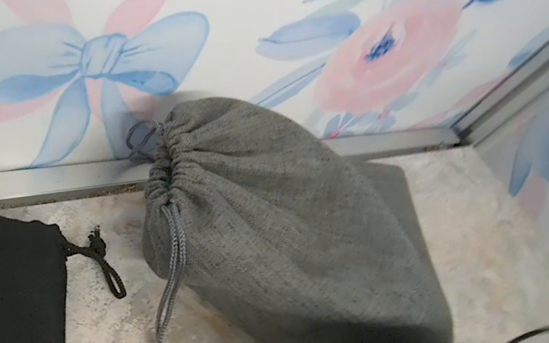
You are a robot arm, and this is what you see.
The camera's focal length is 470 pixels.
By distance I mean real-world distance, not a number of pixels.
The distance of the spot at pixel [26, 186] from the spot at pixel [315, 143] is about 181 mm.
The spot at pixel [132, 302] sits 271 mm from the camera.
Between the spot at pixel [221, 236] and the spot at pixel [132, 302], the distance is 80 mm.
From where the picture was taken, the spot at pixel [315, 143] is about 292 mm away.
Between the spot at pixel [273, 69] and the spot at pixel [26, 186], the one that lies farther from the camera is the spot at pixel [273, 69].
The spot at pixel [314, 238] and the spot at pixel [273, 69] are 152 mm apart.
